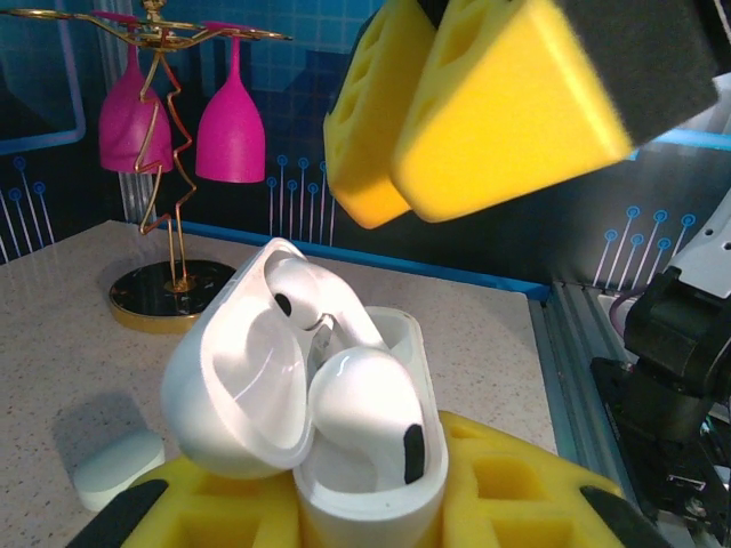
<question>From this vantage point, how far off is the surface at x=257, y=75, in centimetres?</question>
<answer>Approximately 67.8 centimetres</answer>
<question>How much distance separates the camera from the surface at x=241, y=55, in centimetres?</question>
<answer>Approximately 67.1 centimetres</answer>
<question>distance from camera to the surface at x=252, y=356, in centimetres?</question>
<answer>Approximately 6.1 centimetres</answer>
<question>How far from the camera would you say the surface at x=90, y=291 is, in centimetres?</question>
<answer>Approximately 55.2 centimetres</answer>
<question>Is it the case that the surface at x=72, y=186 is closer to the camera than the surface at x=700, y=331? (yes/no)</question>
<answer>No</answer>
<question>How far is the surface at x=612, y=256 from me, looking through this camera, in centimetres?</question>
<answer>Approximately 65.8 centimetres</answer>
